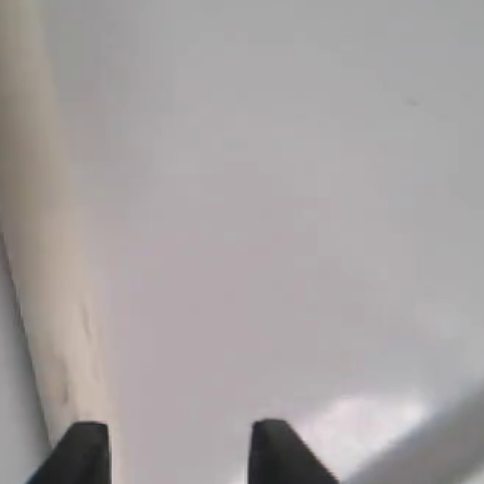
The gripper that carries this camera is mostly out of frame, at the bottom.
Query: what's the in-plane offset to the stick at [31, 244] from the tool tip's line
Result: Left 0.030 meters; up 0.029 meters.
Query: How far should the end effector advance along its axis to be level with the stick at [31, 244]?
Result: Around 0.039 meters.
